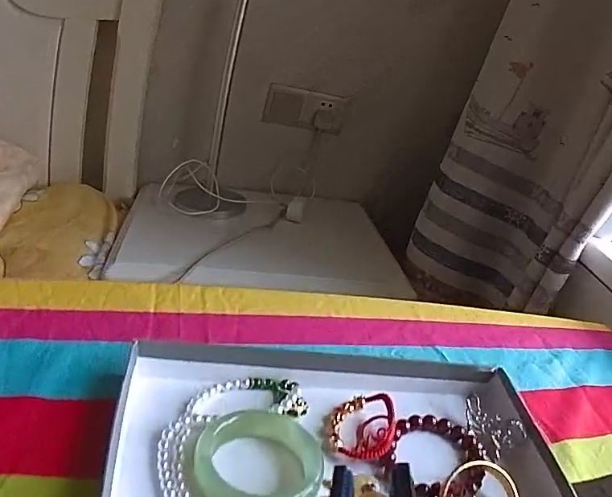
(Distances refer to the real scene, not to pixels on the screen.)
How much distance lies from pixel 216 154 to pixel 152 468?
32.30 inches

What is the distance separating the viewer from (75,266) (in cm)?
75.1

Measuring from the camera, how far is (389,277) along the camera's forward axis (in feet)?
2.89

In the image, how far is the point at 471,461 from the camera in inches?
11.29

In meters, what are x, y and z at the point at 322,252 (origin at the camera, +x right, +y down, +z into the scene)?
(0.029, 0.006, 0.906)

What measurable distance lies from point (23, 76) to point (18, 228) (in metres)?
0.35

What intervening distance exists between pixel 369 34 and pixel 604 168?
604 millimetres

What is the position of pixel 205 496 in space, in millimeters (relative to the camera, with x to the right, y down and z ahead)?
(-60, 135, 248)

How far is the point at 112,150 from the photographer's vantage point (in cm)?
98.7

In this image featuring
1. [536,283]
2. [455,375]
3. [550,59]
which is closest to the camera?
[455,375]

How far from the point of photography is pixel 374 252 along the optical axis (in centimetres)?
95.9

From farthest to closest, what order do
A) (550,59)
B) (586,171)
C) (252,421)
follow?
(550,59) > (586,171) > (252,421)

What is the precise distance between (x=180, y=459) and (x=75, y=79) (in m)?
0.91

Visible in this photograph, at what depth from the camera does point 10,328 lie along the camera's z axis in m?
0.35

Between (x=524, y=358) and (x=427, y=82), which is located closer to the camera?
(x=524, y=358)

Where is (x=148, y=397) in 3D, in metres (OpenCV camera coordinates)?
(-0.109, 0.096, 0.314)

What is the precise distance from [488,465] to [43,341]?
34.4 cm

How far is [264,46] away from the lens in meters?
1.00

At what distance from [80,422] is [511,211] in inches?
30.82

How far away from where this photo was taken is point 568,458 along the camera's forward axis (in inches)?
13.09

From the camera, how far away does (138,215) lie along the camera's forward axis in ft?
3.02

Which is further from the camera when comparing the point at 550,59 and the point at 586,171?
the point at 550,59

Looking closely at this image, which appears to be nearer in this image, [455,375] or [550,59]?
[455,375]
